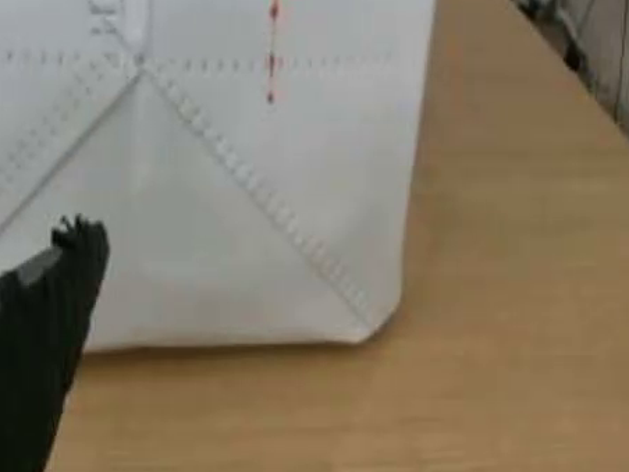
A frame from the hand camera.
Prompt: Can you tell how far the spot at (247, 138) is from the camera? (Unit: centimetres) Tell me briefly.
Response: About 23 cm from the camera.

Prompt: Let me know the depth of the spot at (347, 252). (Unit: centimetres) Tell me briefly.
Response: 27 cm, roughly.

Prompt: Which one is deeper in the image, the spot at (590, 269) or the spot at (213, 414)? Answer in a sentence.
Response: The spot at (590, 269) is farther.

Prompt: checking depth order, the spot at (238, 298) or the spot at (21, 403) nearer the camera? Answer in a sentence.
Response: It's the spot at (21, 403).

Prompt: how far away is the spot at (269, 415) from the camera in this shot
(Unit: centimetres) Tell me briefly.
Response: 27 cm from the camera.

